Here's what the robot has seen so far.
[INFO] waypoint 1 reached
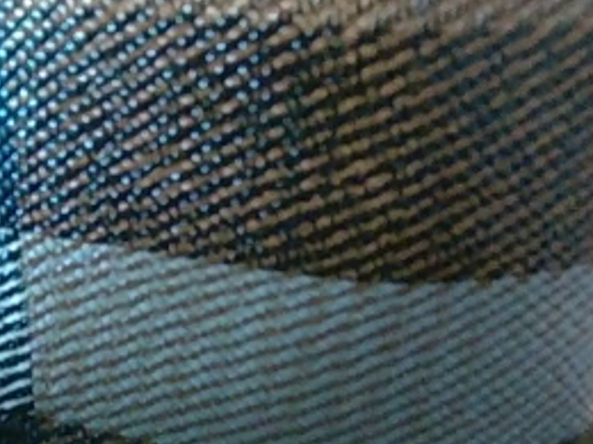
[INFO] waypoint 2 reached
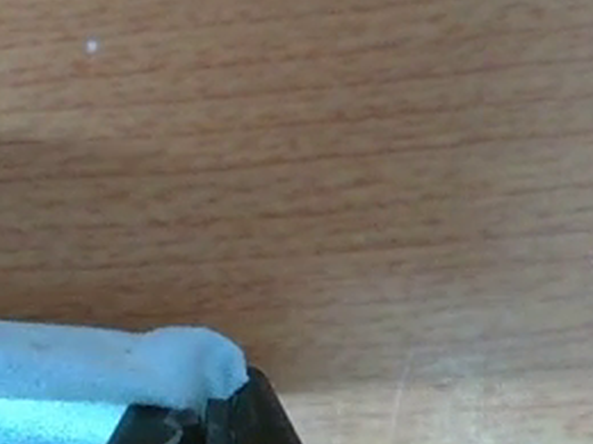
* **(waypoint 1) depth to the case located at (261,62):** 53 mm
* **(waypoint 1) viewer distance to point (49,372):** 66 mm
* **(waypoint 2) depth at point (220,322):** 103 mm
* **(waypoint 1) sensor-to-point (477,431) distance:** 67 mm
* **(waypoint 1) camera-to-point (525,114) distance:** 56 mm
